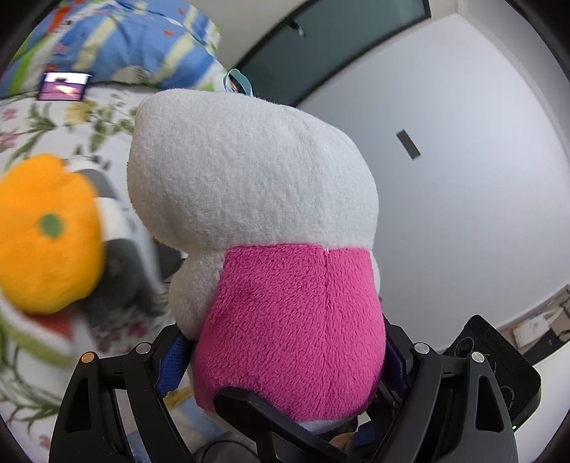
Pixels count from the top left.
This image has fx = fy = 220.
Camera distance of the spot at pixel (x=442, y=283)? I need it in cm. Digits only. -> 150.7
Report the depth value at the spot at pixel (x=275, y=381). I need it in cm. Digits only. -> 6.0
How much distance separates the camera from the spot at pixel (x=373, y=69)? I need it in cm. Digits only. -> 137.7
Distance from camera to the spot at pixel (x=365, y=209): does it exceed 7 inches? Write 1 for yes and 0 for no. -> 0
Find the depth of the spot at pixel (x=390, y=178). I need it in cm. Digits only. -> 160.6
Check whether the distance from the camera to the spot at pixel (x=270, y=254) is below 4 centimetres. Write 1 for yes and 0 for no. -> 0
